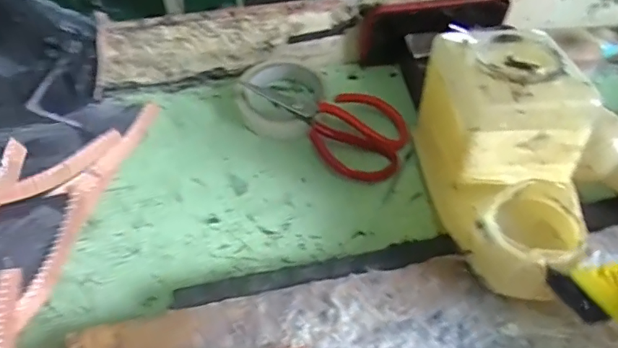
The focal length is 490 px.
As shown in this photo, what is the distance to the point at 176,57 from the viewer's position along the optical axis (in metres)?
0.527

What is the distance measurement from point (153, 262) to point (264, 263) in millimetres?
95

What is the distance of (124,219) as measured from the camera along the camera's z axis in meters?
0.454

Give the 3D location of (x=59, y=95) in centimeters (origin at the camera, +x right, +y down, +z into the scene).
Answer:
(-23.6, -7.5, 46.5)

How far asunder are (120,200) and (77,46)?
0.478ft

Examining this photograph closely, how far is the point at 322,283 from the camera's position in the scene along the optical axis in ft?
1.260

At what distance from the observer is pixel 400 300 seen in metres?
0.379

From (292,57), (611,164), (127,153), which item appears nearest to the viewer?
(611,164)

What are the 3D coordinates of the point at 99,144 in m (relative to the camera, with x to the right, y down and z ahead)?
(-0.199, -0.028, 0.466)

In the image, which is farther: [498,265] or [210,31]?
[210,31]

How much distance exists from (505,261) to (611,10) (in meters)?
0.393

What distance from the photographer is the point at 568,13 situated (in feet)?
1.861

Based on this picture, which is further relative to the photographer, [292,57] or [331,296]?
[292,57]

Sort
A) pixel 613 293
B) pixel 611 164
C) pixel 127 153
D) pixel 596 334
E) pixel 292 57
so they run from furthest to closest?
pixel 292 57, pixel 127 153, pixel 611 164, pixel 596 334, pixel 613 293

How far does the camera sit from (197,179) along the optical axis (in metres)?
0.482

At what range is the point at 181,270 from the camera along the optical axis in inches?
16.57

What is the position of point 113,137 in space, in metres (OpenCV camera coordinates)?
(-0.190, -0.036, 0.476)

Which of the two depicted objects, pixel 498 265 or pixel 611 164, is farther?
pixel 611 164

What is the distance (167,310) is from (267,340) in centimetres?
8.2

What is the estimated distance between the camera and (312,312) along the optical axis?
1.212 ft

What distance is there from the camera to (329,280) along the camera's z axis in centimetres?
38.6

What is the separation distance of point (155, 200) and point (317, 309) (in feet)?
0.641

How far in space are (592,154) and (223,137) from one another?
0.342 m
